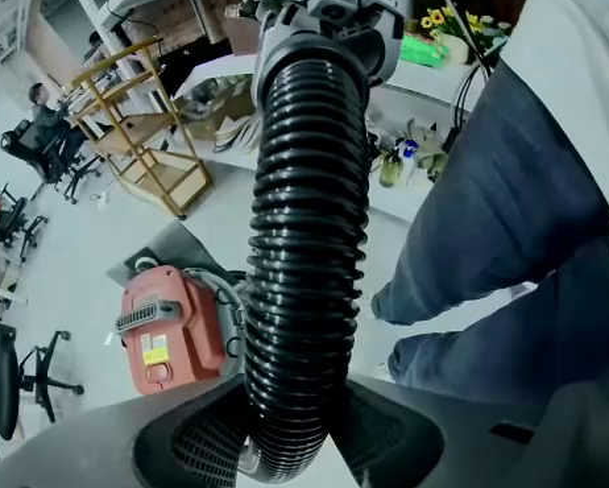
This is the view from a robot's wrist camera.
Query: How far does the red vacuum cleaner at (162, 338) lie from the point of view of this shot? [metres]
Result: Around 0.277 metres.
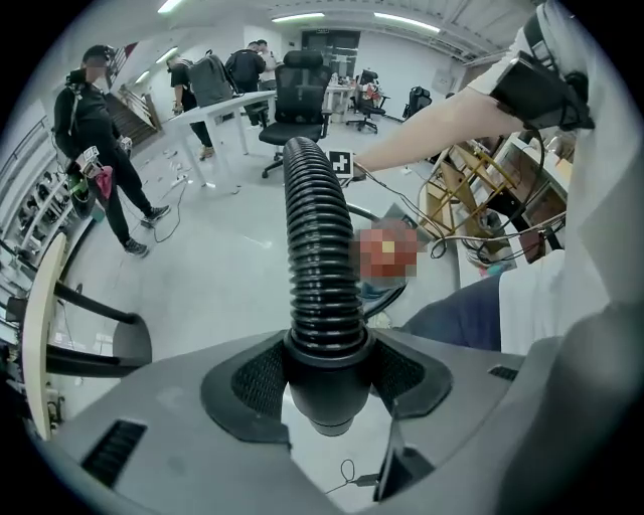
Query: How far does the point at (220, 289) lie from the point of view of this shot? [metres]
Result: Around 0.833 metres.
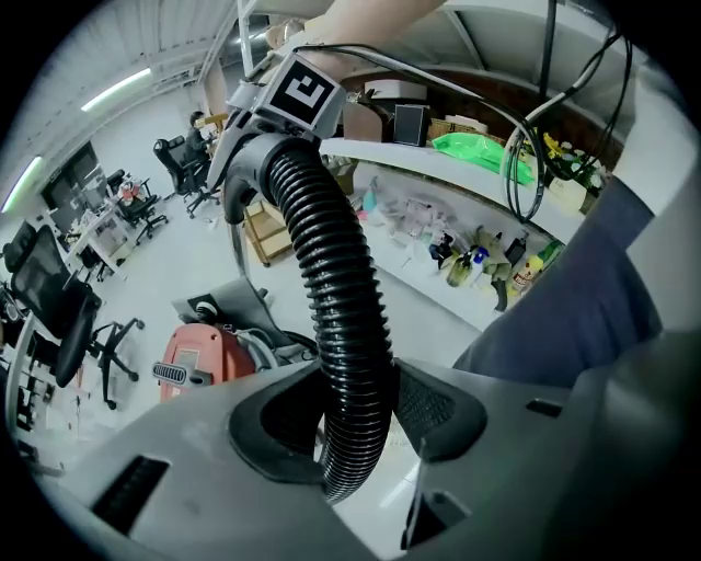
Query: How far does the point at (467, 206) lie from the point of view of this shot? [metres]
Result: Around 0.843 metres.
